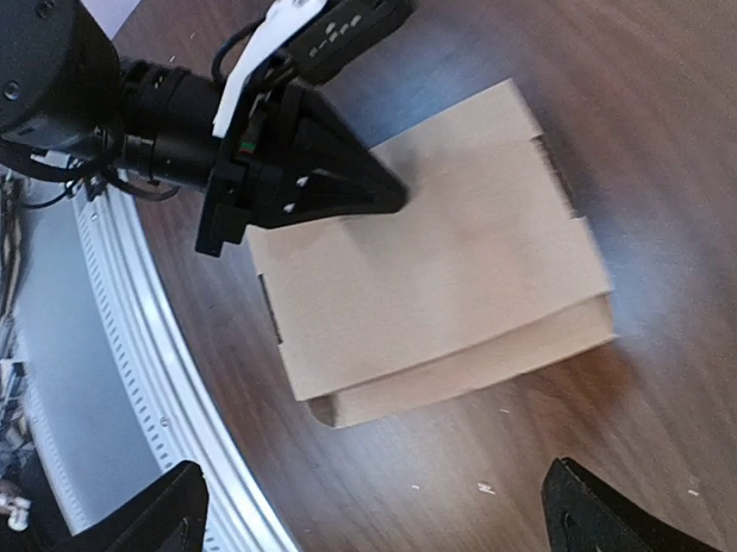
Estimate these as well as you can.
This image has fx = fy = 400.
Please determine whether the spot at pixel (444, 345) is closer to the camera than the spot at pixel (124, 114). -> No.
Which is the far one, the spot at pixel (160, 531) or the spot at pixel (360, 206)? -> The spot at pixel (360, 206).
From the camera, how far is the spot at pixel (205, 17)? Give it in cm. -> ~39.1cm.
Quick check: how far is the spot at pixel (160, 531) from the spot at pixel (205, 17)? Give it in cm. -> ~51.3cm.
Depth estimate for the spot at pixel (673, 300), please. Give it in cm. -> ~19.2cm.
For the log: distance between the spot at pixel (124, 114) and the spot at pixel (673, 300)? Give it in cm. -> ~30.8cm.
